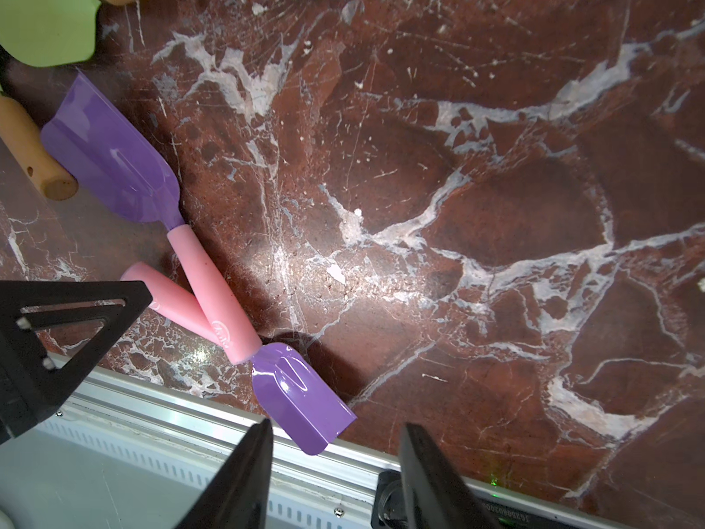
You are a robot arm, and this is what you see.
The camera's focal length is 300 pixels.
Operator: What is the depth gap between the gripper fingertips and the crossed purple shovels at (214, 320), along the approach direction only (metres)? A rough figure will do. Answer in JSON.
Robot: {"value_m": 0.11}
Operator: Relative to the gripper, is the crossed purple shovels at (214, 320) on the left? Answer in JSON.
Robot: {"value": true}
